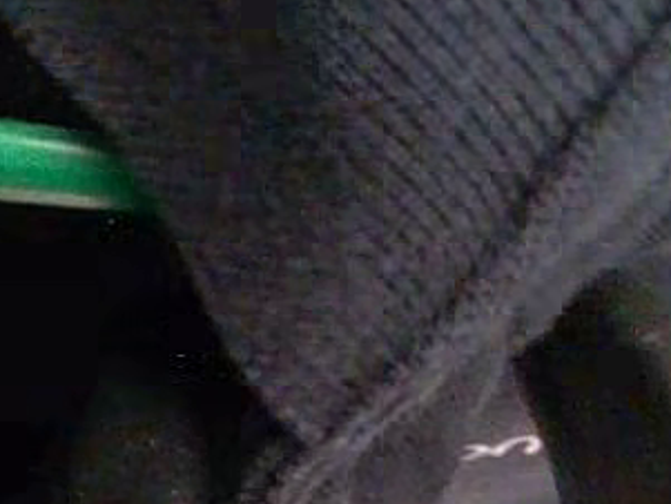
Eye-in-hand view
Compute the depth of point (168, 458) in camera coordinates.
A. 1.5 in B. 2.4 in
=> B.
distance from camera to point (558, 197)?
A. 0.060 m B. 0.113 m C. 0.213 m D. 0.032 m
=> A.
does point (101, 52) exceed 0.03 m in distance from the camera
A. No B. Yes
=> B.
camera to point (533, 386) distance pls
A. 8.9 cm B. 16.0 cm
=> A.
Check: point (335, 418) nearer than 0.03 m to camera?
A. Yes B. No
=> B.
